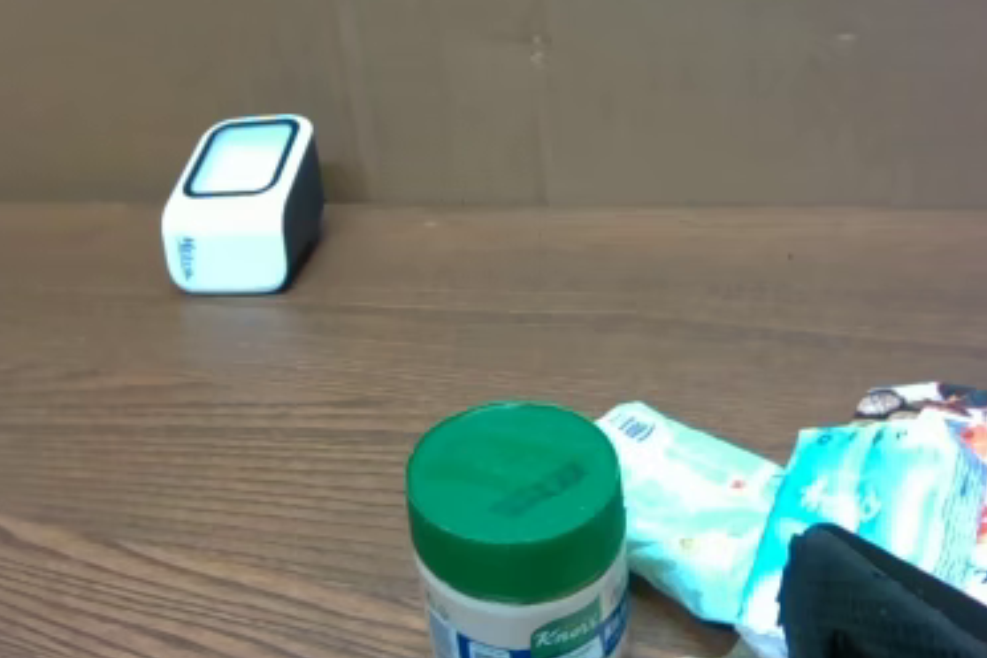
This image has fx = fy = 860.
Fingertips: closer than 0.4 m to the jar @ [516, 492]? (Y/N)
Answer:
Y.
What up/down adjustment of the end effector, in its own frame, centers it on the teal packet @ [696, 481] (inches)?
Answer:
5.7 in down.
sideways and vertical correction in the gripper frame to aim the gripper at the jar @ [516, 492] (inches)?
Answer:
1.6 in right, 3.8 in down.
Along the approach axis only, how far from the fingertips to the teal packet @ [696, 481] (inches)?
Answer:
7.4 in.
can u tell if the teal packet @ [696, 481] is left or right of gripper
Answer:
Right.
